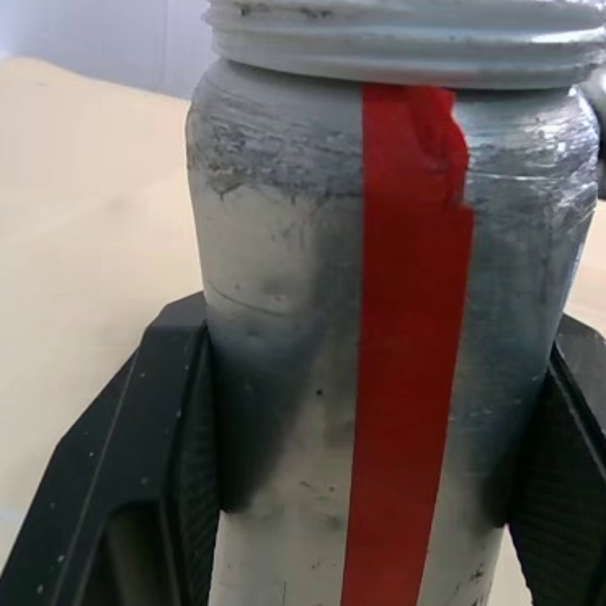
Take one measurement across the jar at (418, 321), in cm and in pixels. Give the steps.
True size ≈ 3.8 cm
Opposite edges: (208, 309), (554, 329)
Apparent size = √((554 - 208)² + (329 - 309)²) = 347 px
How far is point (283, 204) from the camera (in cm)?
6.1
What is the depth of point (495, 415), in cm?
6.9
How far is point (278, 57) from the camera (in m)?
0.061
